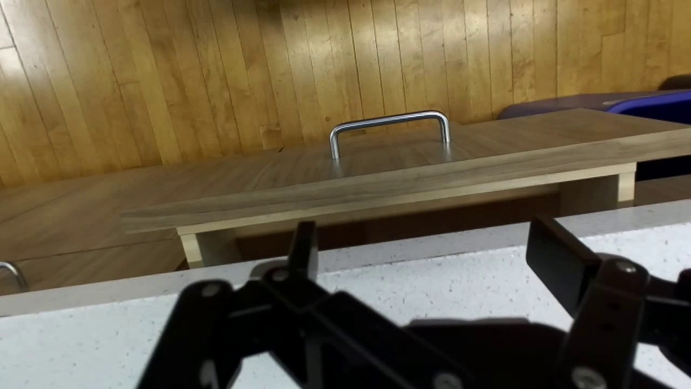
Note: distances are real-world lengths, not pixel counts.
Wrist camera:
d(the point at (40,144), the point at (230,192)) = 112 cm
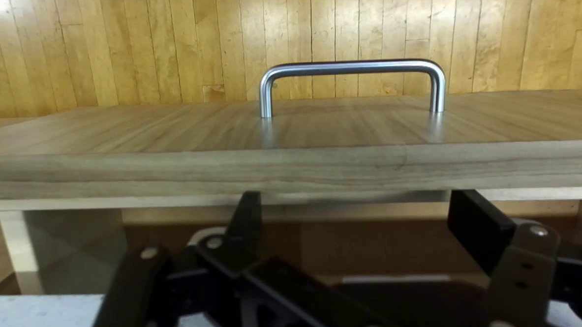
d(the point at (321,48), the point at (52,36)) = 69 cm
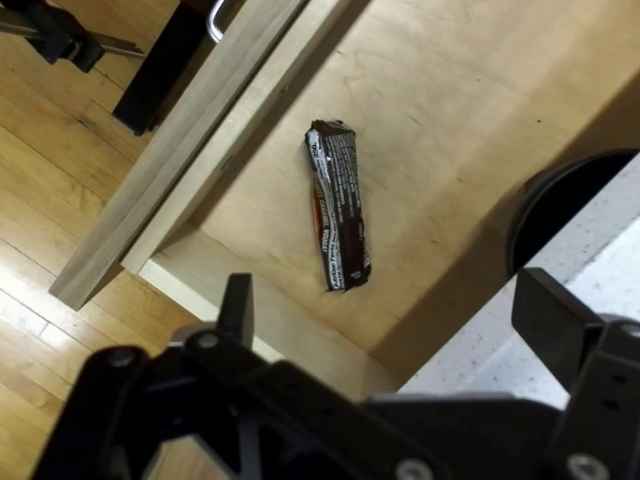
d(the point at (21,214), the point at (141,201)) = 102 cm
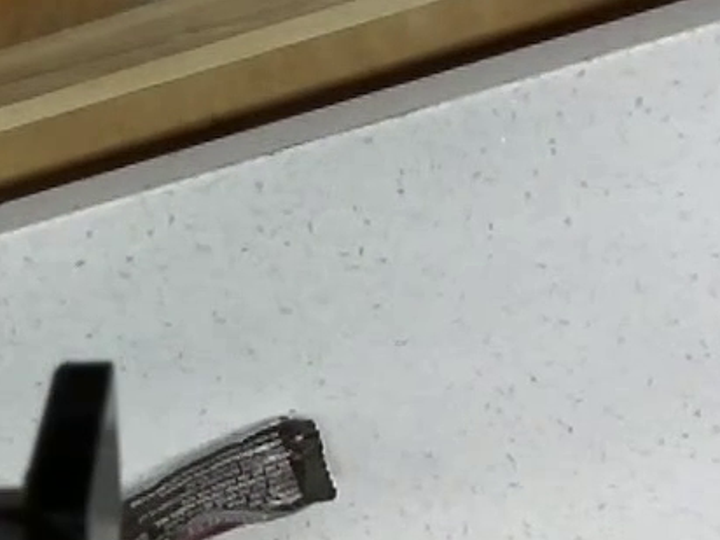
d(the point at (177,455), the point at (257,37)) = 15 cm
